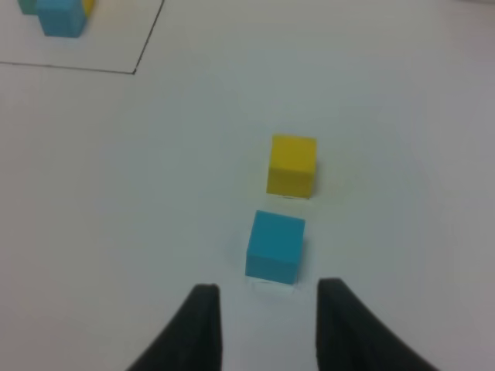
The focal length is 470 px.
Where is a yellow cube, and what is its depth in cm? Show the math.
Position in the image: (292, 165)
Edges: (289, 196), (295, 136)
Size in the image = √((295 − 289)² + (196 − 136)²) = 60 px
True size ≈ 5.6 cm
Distance = focal length × true size ÷ size in the image = 470 × 5.6 ÷ 60 = 43.9 cm
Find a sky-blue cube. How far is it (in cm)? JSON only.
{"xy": [276, 246], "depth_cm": 36.6}
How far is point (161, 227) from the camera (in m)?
0.408
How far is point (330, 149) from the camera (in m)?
0.476
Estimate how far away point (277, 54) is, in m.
0.568
